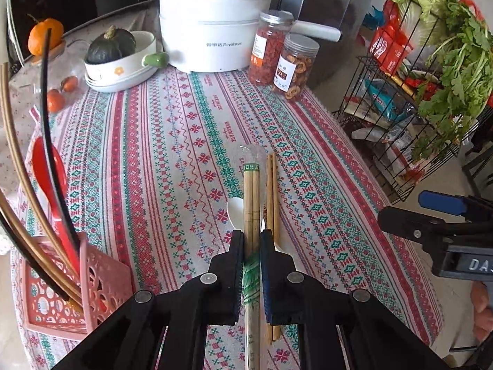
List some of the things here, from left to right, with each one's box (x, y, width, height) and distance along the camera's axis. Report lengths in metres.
- dark green pumpkin: [85, 25, 51, 39]; 0.266 m
- white bowl: [85, 31, 83, 54]; 0.304 m
- clear plastic jar: [248, 10, 46, 75]; 0.285 m
- wooden chopstick: [267, 152, 14, 189]; 0.252 m
- clear plastic jar: [272, 33, 48, 67]; 0.291 m

